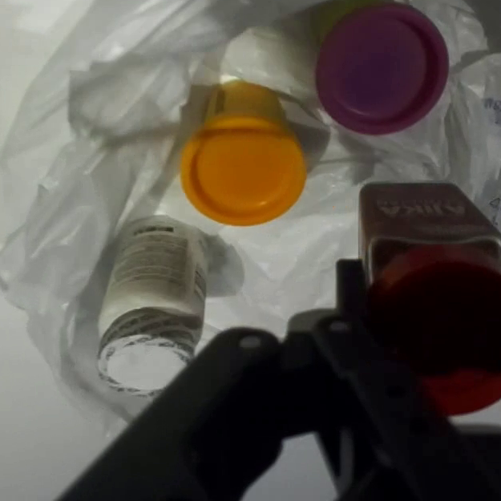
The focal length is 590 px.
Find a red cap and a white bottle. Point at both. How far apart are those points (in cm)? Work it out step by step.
Red cap: pixel (448, 321), depth ≈ 14.8 cm
White bottle: pixel (152, 307), depth ≈ 25.5 cm
Offset in the image plane ≈ 10.8 cm
Depth offset = 25.5 - 14.8 = 10.7 cm
Straight-line distance = √(offset in the image plane² + depth offset²) = √(10.8² + 10.7²) = 15.2 cm
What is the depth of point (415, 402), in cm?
9.3
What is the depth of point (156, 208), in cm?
30.0
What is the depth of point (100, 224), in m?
0.23
